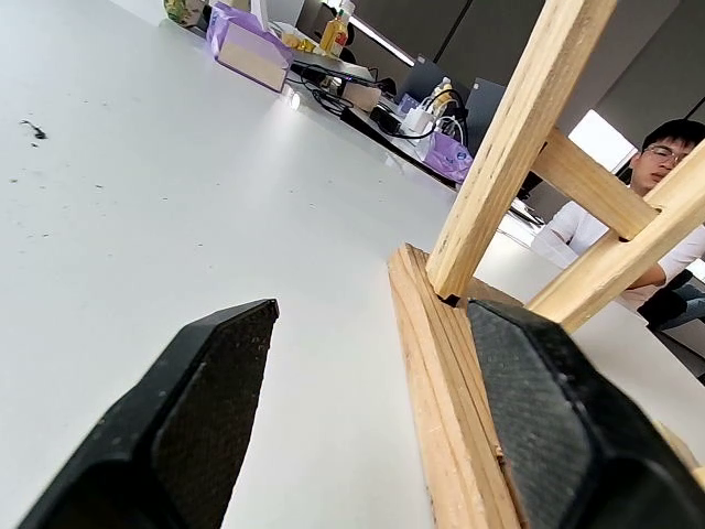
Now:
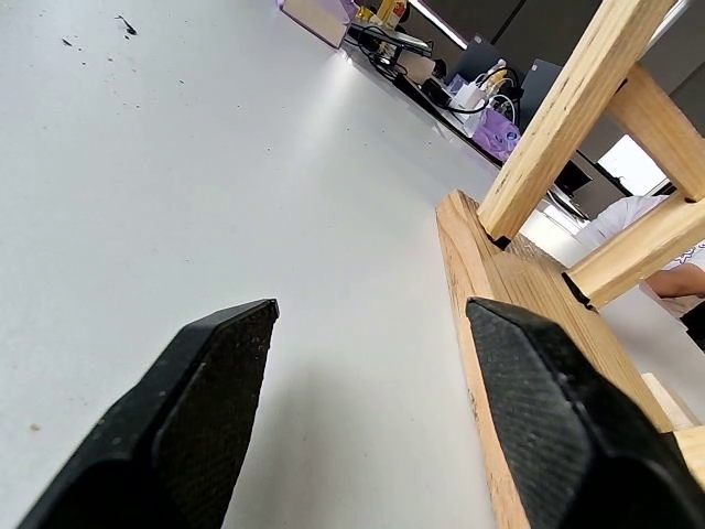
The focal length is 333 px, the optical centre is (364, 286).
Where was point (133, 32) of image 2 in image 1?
[42, 136]
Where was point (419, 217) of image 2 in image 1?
[371, 279]
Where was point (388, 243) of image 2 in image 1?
[338, 323]
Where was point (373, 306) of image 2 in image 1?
[323, 415]
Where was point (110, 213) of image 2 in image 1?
[10, 391]
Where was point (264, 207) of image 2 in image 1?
hidden
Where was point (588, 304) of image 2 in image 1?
hidden
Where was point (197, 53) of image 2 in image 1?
[119, 142]
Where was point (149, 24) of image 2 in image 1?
[62, 120]
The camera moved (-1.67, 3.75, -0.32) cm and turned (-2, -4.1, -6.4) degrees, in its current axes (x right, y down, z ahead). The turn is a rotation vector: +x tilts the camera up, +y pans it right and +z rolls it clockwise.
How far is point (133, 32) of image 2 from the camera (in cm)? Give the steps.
Match in image 1: (42, 136)
Lens distortion: small
Without the rotation = (42, 136) rotated by (2, 4.1, 6.4) degrees = (98, 99)
Disparity in y = 99 - 32 = 67 px
Pixels from centre = 99 - 286 = -187 px
Depth = (focal length * move down - pixels from centre * move ahead) / disparity = (333 * 3.75 - (-187) * (-0.32)) / 67 = (1248.75 - 59.84) / 67 = 1188.91 / 67 = 17.7 cm
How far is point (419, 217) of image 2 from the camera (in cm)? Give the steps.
Match in image 1: (371, 279)
Lens distortion: small
Without the rotation = (371, 279) rotated by (2, 4.1, 6.4) degrees = (396, 269)
Disparity in y = 269 - 217 = 52 px
Pixels from centre = 269 - 286 = -17 px
Depth = (focal length * move down - pixels from centre * move ahead) / disparity = (333 * 3.75 - (-17) * (-0.32)) / 52 = (1248.75 - 5.44) / 52 = 1243.31 / 52 = 23.9 cm
